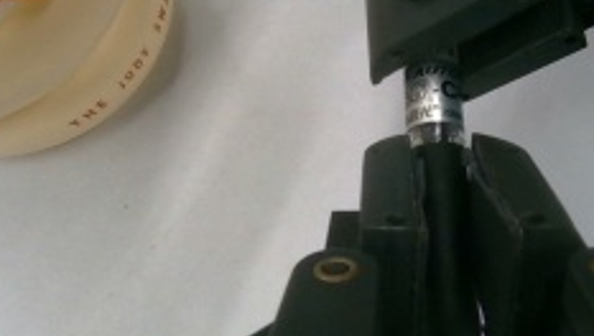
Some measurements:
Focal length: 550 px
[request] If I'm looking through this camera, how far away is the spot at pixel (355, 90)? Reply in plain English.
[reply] Roughly 187 mm from the viewpoint.
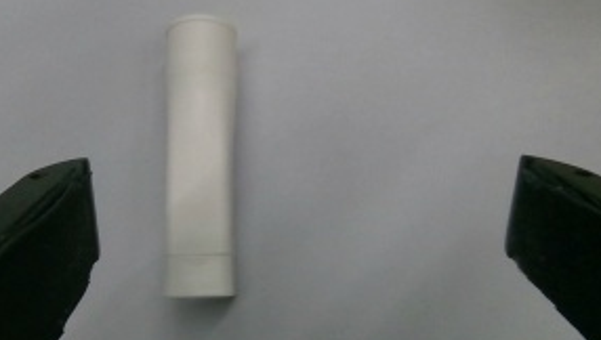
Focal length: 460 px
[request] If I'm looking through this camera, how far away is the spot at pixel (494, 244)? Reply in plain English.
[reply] Roughly 157 mm from the viewpoint.
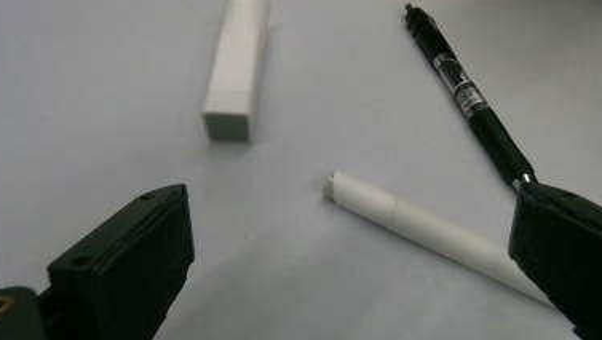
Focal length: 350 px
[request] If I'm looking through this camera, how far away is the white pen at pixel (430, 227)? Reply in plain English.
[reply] Roughly 129 mm from the viewpoint.
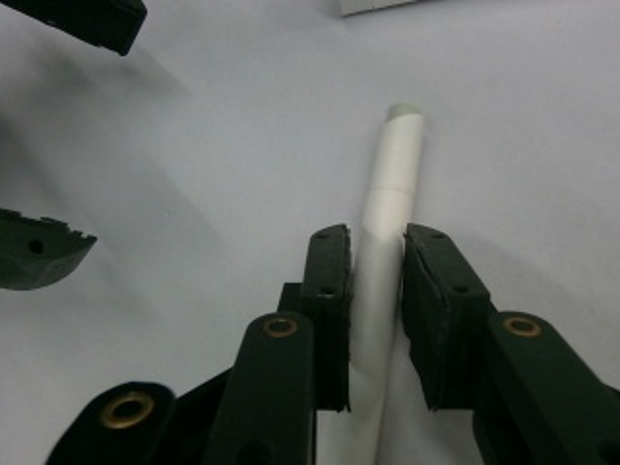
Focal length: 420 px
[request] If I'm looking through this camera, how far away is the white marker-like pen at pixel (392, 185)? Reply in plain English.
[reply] Roughly 99 mm from the viewpoint.
